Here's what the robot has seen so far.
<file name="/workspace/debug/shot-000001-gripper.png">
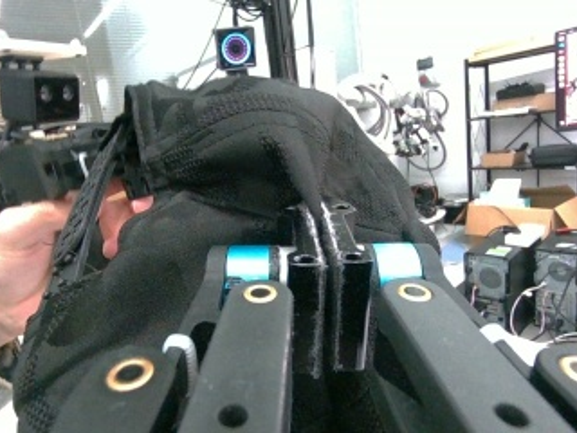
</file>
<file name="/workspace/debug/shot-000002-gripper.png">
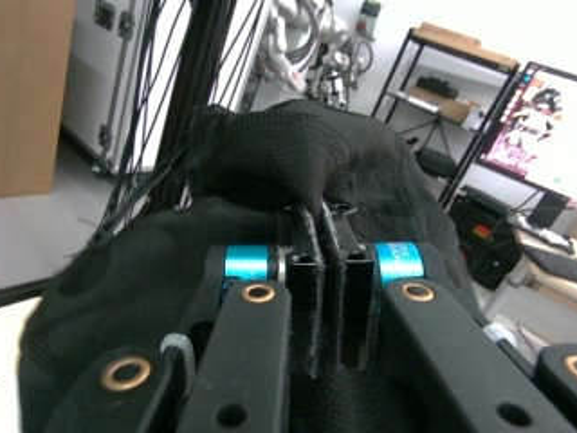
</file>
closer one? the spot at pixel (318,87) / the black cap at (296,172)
black cap at (296,172)
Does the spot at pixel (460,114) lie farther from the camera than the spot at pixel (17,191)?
Yep.
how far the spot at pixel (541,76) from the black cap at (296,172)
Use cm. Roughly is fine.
151
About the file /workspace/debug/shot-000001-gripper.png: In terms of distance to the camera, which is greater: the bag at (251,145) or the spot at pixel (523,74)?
spot at pixel (523,74)
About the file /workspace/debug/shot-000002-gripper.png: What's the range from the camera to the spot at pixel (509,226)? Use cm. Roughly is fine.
140
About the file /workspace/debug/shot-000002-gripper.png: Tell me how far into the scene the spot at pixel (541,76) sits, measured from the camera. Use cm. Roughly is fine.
130
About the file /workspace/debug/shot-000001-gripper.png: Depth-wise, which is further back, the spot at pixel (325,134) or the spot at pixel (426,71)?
spot at pixel (426,71)
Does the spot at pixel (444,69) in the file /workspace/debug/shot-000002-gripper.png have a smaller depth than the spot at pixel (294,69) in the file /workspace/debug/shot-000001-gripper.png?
Nope.
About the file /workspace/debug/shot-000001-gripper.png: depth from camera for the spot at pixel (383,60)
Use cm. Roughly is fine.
368
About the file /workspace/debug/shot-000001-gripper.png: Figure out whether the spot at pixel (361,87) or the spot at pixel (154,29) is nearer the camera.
spot at pixel (154,29)
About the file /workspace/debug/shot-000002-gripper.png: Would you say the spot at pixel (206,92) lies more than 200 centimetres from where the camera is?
Nope.
